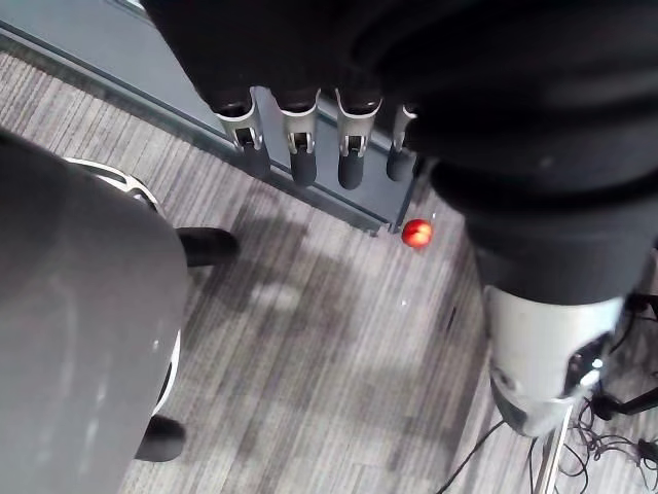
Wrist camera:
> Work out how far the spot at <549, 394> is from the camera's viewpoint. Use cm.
9.6 centimetres
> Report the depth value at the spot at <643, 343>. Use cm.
88.7 centimetres
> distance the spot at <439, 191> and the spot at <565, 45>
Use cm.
3.9 centimetres
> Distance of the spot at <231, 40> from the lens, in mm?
72 millimetres
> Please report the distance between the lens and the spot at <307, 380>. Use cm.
62.3 centimetres
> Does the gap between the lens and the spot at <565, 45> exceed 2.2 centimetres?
yes
